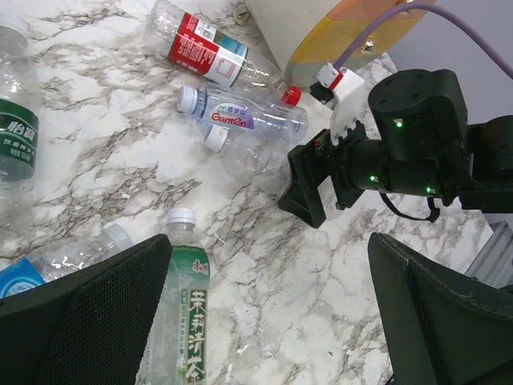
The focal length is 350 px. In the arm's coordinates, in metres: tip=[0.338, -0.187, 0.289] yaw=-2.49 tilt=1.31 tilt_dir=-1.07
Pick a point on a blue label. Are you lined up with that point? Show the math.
Blue label: pixel (18, 278)
Where the gripper would land, going straight down: (145, 299)
Offset right in the image ≈ -0.108 m
Offset up in the image ≈ 0.005 m
Image right, in the arm's axes = (cos(yaw), sin(yaw)) = (cos(-2.49), sin(-2.49)) = (-0.795, -0.606)
Image up, in the arm's axes = (-sin(yaw), cos(yaw)) = (0.606, -0.795)
Move = offset right · image right + offset up · image up = -0.108 · (-0.795, -0.606) + 0.005 · (0.606, -0.795) = (0.089, 0.061) m
Target = tip + move = (0.338, -0.187) + (0.089, 0.061) = (0.427, -0.126) m
Length of the move = √(0.089² + 0.061²) = 0.108 m
Lined up (within 0.02 m)? 0.108 ≥ 0.02, so no
